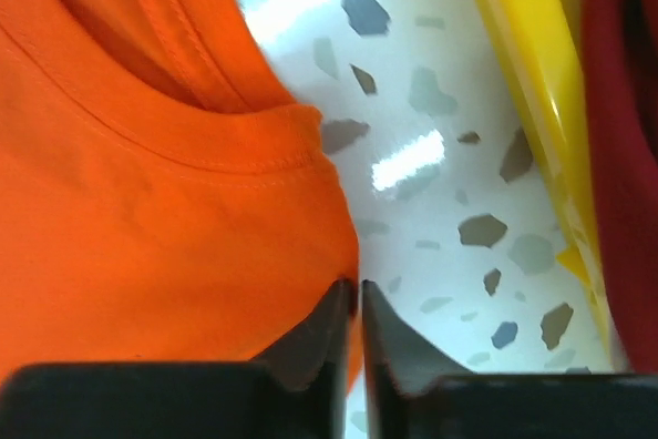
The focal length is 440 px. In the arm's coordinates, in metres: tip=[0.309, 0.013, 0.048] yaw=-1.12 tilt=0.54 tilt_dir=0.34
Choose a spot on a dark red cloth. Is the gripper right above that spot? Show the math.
Dark red cloth: at (630, 143)
Spot straight below the gripper: (349, 255)
Gap right in the picture ≈ 0.075 m
Gap up in the picture ≈ 0.052 m
Picture right, in the arm's axes = (cos(yaw), sin(yaw)) = (cos(-1.12), sin(-1.12)) = (0.436, -0.900)
Picture up, in the arm's axes = (-sin(yaw), cos(yaw)) = (0.900, 0.436)
Move = gap right * picture right + gap up * picture up = 0.075 * (0.436, -0.900) + 0.052 * (0.900, 0.436) = (0.080, -0.045) m
Target = tip + move = (0.309, 0.013) + (0.080, -0.045) = (0.389, -0.032) m
Distance to move = sqrt(0.080^2 + (-0.045)^2) = 0.092 m
Lined up (within 0.02 m)? 0.092 >= 0.02, so no
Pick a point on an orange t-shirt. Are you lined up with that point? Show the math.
Orange t-shirt: at (175, 224)
Spot straight below the gripper: (349, 255)
Gap right in the picture ≈ -0.070 m
Gap up in the picture ≈ 0.015 m
Picture right, in the arm's axes = (cos(yaw), sin(yaw)) = (cos(-1.12), sin(-1.12)) = (0.436, -0.900)
Picture up, in the arm's axes = (-sin(yaw), cos(yaw)) = (0.900, 0.436)
Move = gap right * picture right + gap up * picture up = -0.070 * (0.436, -0.900) + 0.015 * (0.900, 0.436) = (-0.017, 0.070) m
Target = tip + move = (0.309, 0.013) + (-0.017, 0.070) = (0.292, 0.083) m
Distance to move = sqrt((-0.017)^2 + 0.070^2) = 0.072 m
Lined up (within 0.02 m)? 0.072 >= 0.02, so no
